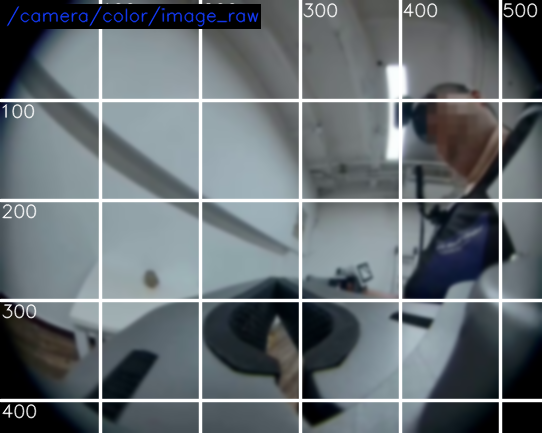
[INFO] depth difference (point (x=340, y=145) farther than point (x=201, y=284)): 1.00 metres.
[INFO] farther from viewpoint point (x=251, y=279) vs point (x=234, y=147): Point (x=251, y=279).
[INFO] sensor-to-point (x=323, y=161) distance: 2.36 metres.
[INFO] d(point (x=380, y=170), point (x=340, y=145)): 1.00 metres.
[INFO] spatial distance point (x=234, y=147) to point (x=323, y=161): 1.90 metres.
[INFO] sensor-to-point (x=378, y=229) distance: 2.20 metres.
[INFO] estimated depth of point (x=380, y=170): 2.07 metres.
